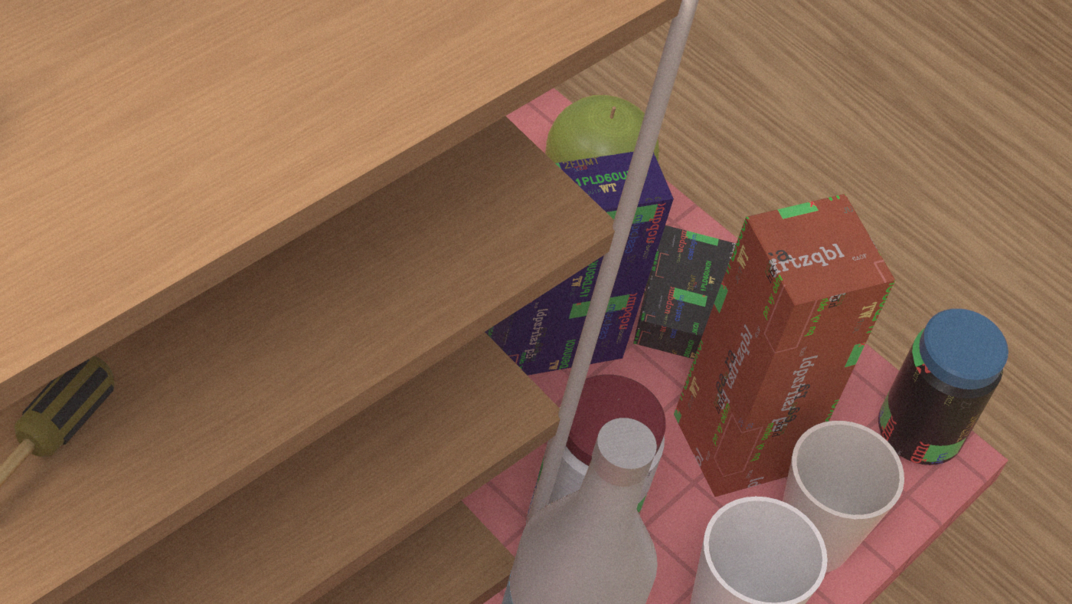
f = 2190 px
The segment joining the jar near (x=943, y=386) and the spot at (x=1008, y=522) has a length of 0.98 m.
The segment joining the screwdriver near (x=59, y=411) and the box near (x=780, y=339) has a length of 0.49 m.
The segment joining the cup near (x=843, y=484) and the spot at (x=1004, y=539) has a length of 0.96 m.
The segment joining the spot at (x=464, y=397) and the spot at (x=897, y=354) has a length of 1.30 m.
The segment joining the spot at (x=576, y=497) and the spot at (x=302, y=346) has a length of 0.20 m.
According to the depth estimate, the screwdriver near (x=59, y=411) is 0.96 m from the camera.
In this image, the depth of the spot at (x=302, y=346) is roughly 1.02 m.
